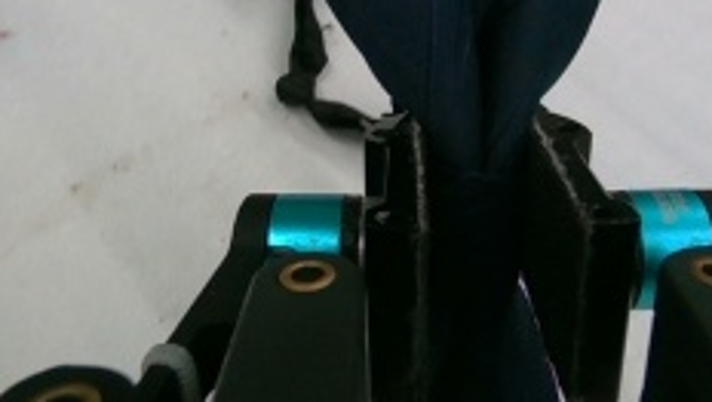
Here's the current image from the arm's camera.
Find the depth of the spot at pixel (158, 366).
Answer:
66 mm
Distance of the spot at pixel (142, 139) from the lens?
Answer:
254 mm
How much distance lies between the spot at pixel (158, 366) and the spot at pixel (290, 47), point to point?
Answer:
228 mm
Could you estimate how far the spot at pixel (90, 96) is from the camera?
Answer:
265 mm
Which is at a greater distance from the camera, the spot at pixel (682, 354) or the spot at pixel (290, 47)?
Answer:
The spot at pixel (290, 47)
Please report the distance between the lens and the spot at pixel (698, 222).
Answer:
79 mm
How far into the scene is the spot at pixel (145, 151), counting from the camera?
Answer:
251 mm
